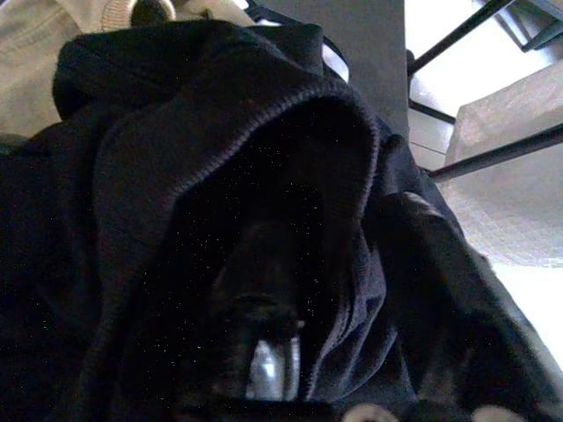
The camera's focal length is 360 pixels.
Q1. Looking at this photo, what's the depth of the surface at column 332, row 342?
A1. Approximately 3.2 inches.

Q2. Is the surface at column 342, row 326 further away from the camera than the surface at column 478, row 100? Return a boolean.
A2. False

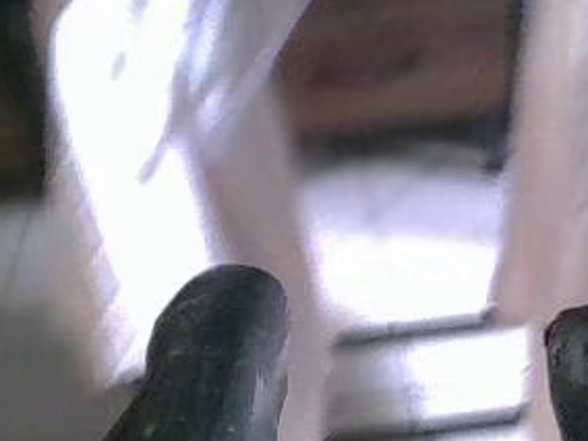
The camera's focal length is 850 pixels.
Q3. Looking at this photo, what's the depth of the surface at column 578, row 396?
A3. Approximately 3.7 inches.

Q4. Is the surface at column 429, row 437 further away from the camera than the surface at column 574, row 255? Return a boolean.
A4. True

